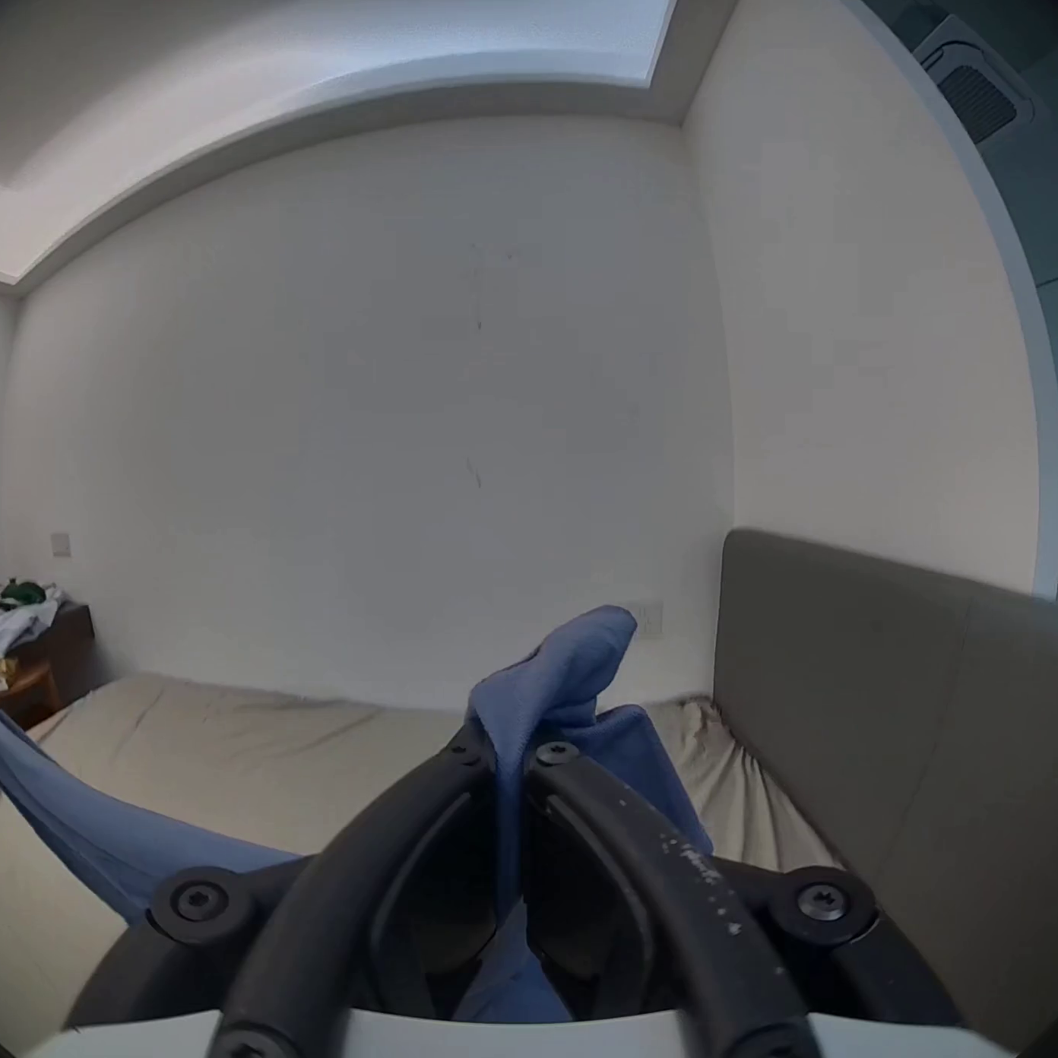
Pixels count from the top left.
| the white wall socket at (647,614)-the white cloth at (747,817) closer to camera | white cloth |
